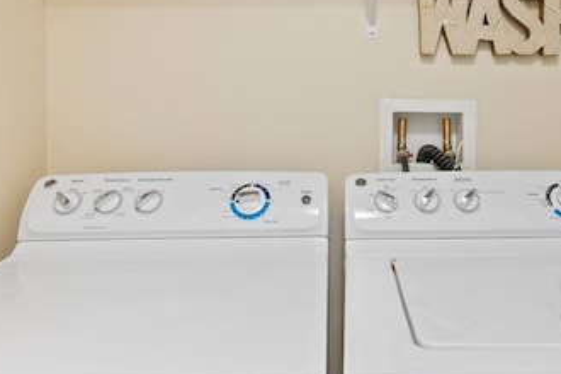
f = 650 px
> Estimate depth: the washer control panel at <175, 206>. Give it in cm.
roughly 129.8 cm
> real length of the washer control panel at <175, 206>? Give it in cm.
roughly 59.6 cm
